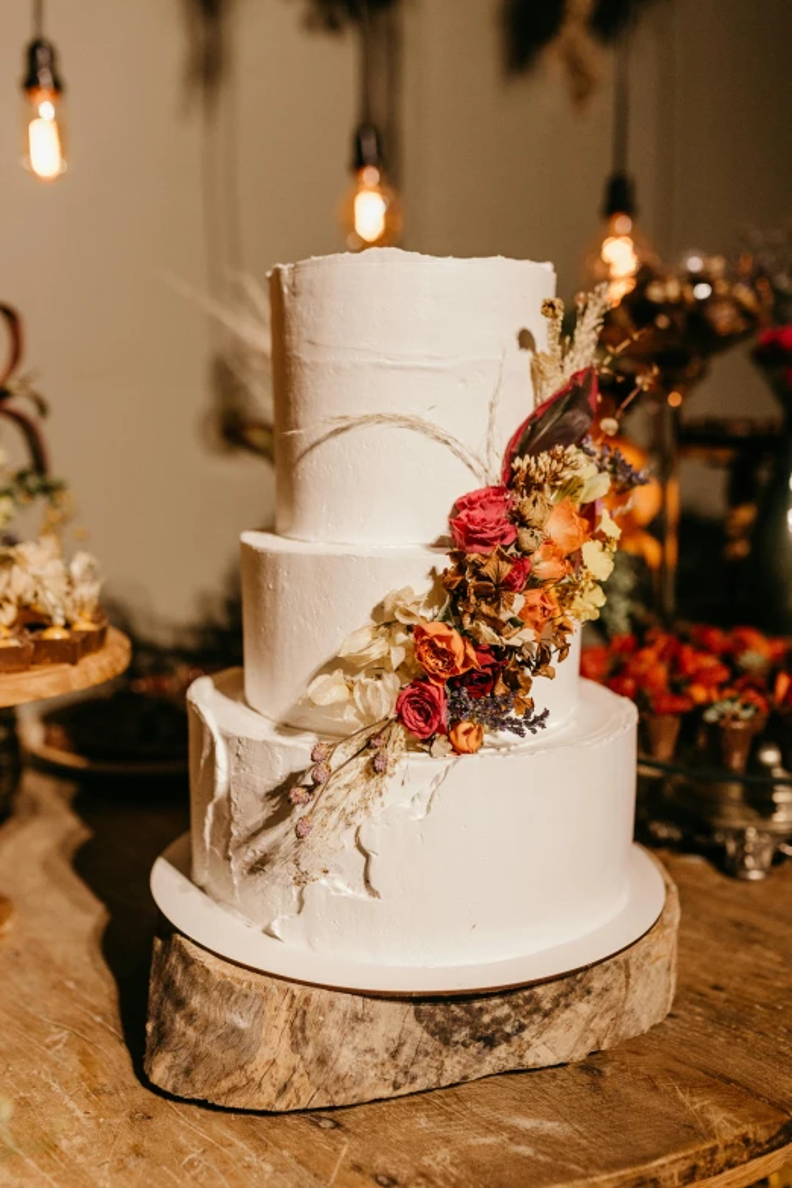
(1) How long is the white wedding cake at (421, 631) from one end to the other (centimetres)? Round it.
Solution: 39 cm.
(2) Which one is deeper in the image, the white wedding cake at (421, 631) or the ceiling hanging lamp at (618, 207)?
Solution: The ceiling hanging lamp.
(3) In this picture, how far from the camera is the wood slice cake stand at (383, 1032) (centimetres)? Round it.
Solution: 84 cm.
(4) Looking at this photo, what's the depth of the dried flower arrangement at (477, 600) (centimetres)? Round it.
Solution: 83 cm.
